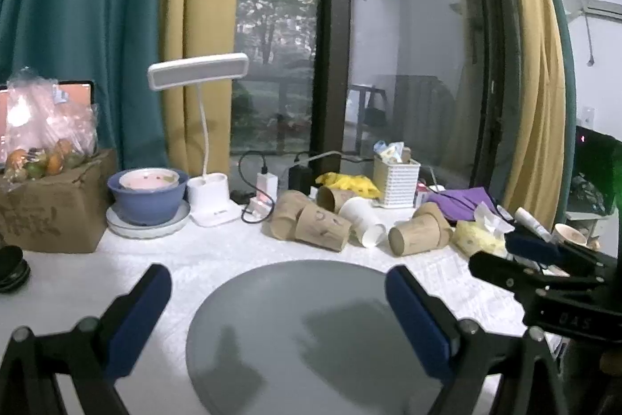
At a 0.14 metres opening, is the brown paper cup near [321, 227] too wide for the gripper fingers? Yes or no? no
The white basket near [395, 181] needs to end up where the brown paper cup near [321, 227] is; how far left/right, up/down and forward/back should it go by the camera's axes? left by 0.215 metres; down by 0.087 metres; back by 0.169 metres
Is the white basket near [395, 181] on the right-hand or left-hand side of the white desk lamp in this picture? right
